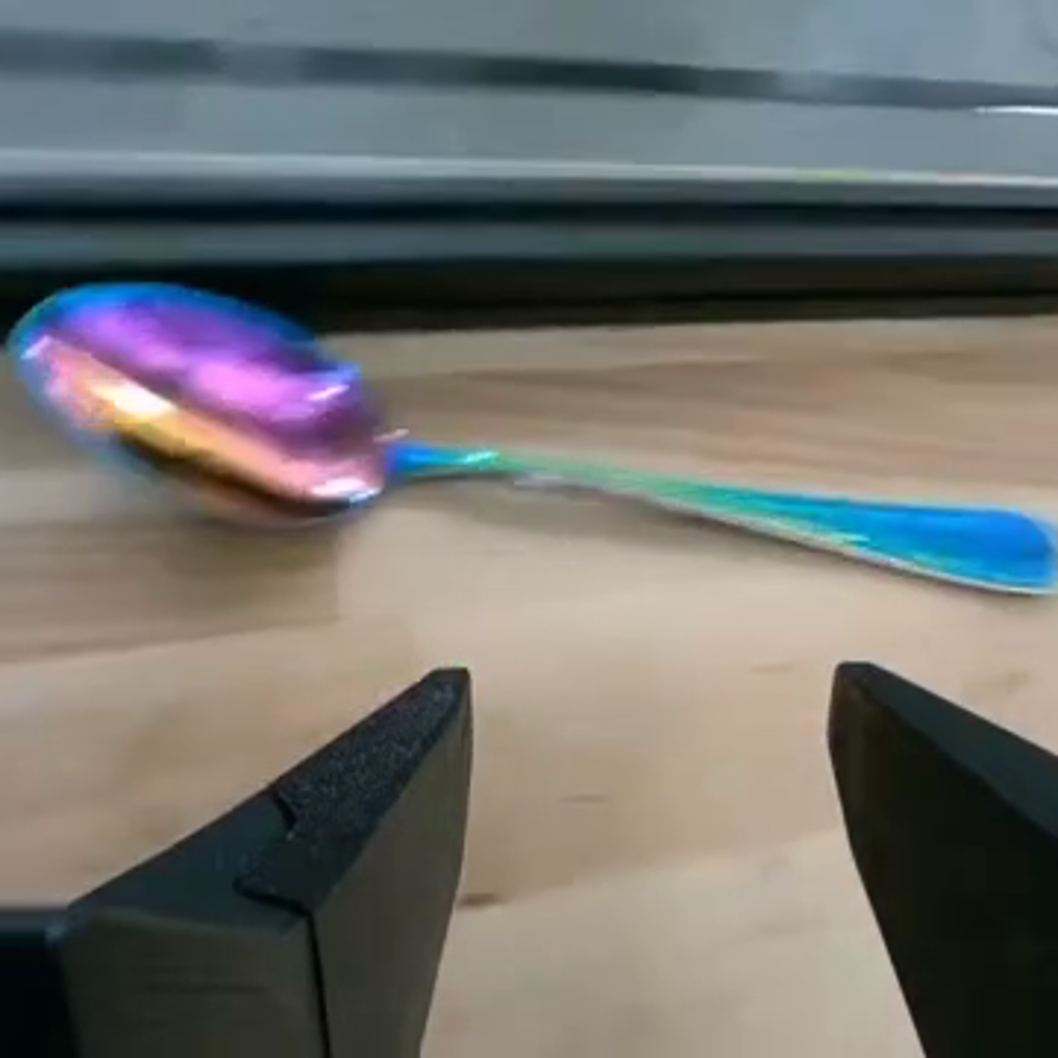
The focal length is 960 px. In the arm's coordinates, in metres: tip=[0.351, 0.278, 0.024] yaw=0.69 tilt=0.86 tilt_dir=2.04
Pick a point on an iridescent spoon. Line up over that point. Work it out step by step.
Iridescent spoon: pixel (198, 392)
Where the gripper would land: (584, 776)
Offset right in the image ≈ -0.060 m
Offset up in the image ≈ 0.045 m
Image right, in the arm's axes = (cos(yaw), sin(yaw)) = (cos(0.69), sin(0.69)) = (0.771, 0.637)
Image up, in the arm's axes = (-sin(yaw), cos(yaw)) = (-0.637, 0.771)
Move = offset right * image right + offset up * image up = -0.060 * (0.771, 0.637) + 0.045 * (-0.637, 0.771) = (-0.075, -0.004) m
Target = tip + move = (0.351, 0.278) + (-0.075, -0.004) = (0.276, 0.274) m
Length of the move = sqrt((-0.075)^2 + (-0.004)^2) = 0.075 m
Lined up before the move (within 0.02 m)? 0.075 >= 0.02, so no
